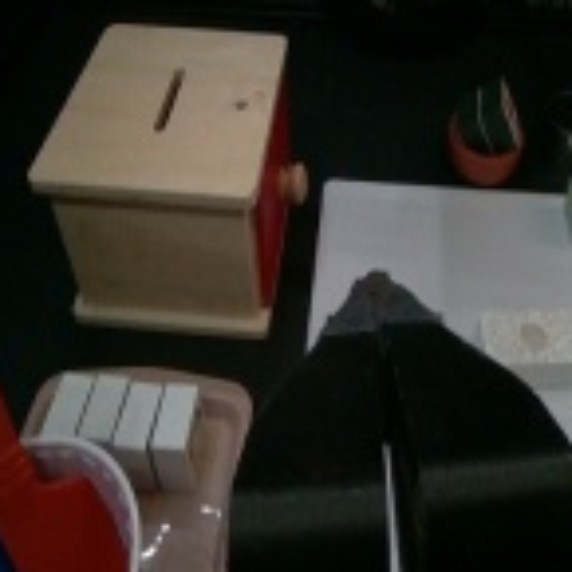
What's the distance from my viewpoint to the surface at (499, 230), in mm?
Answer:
472 mm.
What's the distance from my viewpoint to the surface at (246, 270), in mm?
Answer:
413 mm.
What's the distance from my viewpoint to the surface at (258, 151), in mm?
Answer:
390 mm.
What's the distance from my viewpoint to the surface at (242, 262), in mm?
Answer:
409 mm.
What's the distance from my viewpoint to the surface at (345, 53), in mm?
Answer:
610 mm.
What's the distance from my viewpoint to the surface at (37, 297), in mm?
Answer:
477 mm.
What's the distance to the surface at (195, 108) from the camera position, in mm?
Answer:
415 mm.
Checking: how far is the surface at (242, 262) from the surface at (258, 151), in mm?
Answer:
56 mm.
